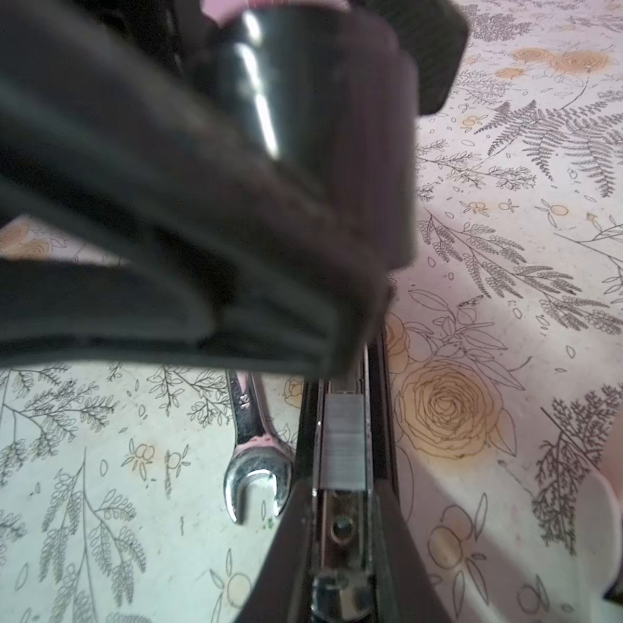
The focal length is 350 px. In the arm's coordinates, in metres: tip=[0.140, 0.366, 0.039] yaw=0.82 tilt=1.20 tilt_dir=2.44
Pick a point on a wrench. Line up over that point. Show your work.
Wrench: pixel (261, 457)
Where the gripper would land: (353, 527)
Gap right in the picture ≈ -0.033 m
Gap up in the picture ≈ 0.022 m
Picture right, in the arm's axes = (cos(yaw), sin(yaw)) = (cos(0.82), sin(0.82)) = (0.682, 0.731)
Picture up, in the arm's axes = (-sin(yaw), cos(yaw)) = (-0.731, 0.682)
Move = gap right × picture right + gap up × picture up = -0.033 × (0.682, 0.731) + 0.022 × (-0.731, 0.682) = (-0.039, -0.009) m
Goal = tip + move = (0.140, 0.366) + (-0.039, -0.009) = (0.101, 0.357) m
Length of the move = √((-0.039)² + (-0.009)²) = 0.040 m
Lined up already (within 0.02 m)? 0.040 ≥ 0.02, so no
